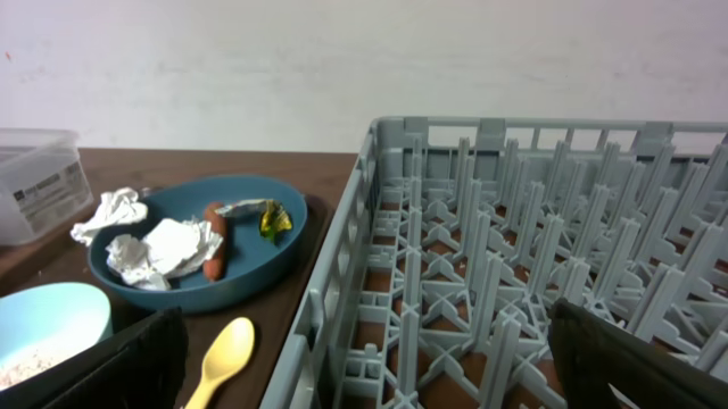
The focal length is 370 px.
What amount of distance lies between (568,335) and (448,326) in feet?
0.735

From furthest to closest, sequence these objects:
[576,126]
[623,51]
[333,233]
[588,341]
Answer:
[623,51] → [576,126] → [333,233] → [588,341]

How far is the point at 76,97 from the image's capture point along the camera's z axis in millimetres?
648

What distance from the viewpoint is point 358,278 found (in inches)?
12.27

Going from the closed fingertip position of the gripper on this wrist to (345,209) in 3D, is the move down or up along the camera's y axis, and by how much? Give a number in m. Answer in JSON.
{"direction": "up", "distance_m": 0.030}

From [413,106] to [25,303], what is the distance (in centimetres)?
50.9

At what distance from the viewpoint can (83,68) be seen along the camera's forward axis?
620mm

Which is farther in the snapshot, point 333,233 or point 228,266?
point 228,266

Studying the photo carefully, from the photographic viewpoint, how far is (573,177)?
14.67 inches

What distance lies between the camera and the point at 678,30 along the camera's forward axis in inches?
19.18

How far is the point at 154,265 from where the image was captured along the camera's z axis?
0.340m

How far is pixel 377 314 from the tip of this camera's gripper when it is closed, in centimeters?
21.8

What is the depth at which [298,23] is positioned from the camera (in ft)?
1.780

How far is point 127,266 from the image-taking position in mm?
332

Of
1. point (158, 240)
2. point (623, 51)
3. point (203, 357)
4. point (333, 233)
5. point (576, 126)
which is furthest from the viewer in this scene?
point (623, 51)

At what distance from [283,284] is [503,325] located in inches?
8.23

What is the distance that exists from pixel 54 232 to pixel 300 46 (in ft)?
1.340

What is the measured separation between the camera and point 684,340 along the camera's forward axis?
270mm

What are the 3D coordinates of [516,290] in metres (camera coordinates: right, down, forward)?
(0.135, 0.076, 0.317)

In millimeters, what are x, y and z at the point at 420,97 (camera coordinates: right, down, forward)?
(93, -164, 572)

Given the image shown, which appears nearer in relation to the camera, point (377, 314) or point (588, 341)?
point (588, 341)

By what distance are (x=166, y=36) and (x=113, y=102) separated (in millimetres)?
169

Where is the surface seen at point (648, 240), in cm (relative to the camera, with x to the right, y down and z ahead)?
(26.3, 3.4, 33.3)

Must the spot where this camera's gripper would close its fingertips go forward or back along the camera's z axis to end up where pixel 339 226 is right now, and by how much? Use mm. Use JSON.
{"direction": "forward", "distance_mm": 168}

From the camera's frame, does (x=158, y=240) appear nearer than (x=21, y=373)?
No

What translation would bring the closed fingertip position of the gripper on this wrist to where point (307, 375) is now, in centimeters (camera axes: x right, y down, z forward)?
(-2.6, 5.3, 9.2)

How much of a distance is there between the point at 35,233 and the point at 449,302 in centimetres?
47.0
